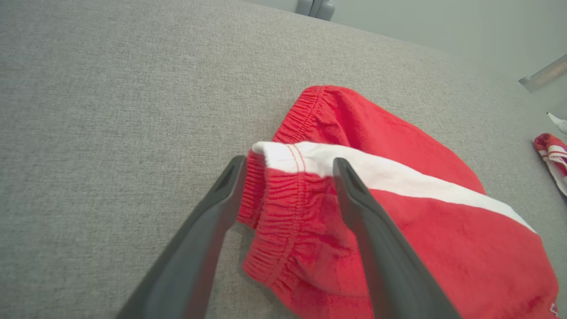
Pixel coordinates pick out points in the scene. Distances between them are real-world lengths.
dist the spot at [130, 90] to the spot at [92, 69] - 1.3 inches.
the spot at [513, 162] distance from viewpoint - 10.3 inches.
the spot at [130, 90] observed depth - 6.1 inches.
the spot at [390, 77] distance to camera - 10.3 inches.
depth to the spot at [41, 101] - 5.3 inches.
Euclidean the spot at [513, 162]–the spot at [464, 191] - 7.7 inches.
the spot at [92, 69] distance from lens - 6.1 inches.
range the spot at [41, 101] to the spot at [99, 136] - 1.9 inches.
